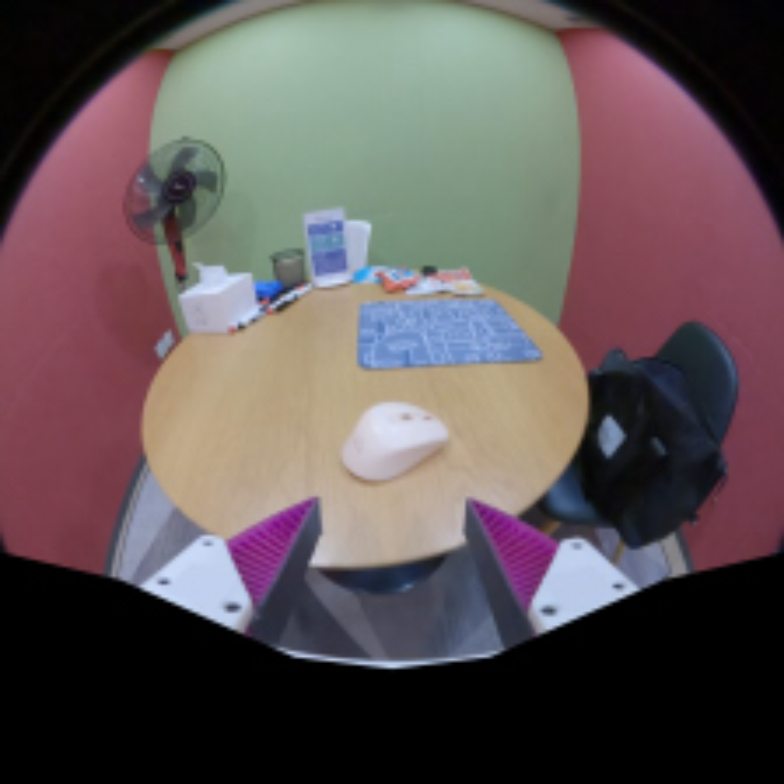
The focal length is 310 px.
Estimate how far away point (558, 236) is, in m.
1.423
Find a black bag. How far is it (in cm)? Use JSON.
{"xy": [649, 460], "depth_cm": 38.7}
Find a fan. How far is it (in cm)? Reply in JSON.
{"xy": [176, 190], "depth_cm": 67.5}
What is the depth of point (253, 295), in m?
0.619
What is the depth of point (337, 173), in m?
1.163
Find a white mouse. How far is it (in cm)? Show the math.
Location: (386, 439)
Edge pixels: (348, 441), (446, 441)
Size in pixels = 446 − 348 = 98 px
Physical size ≈ 9.9 cm
Depth = focal length × physical size ÷ size in pixels = 310 × 9.9 ÷ 98 = 31.3 cm
